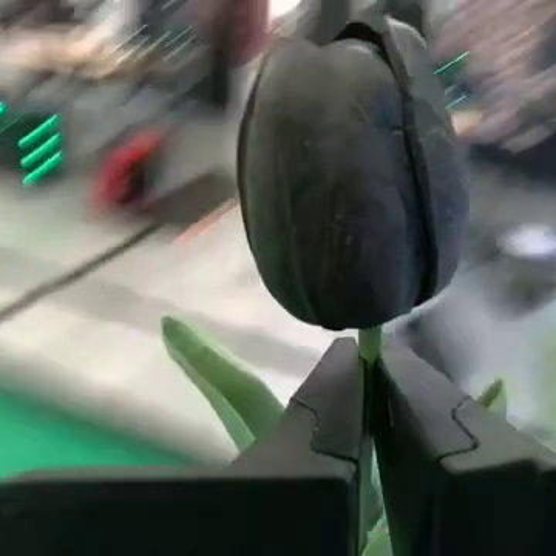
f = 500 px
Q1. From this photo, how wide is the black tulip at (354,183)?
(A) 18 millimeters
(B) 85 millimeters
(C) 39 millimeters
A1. C

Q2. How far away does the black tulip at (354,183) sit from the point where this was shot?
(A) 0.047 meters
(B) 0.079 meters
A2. B

